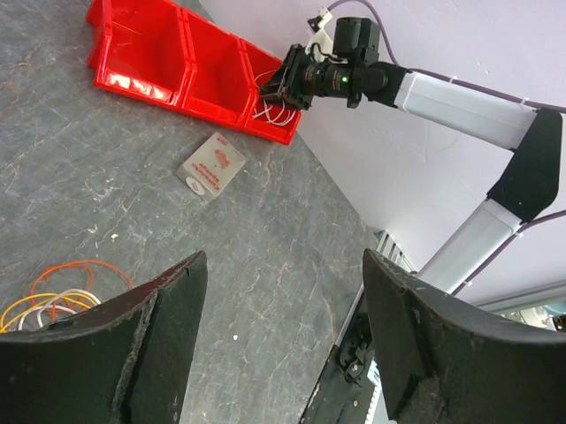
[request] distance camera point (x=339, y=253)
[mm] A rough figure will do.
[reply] 709
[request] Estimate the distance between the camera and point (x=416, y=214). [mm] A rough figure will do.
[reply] 824
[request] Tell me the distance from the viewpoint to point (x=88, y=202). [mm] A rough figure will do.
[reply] 409
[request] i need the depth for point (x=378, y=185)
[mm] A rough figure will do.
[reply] 824
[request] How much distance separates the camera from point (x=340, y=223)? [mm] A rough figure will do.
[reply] 762
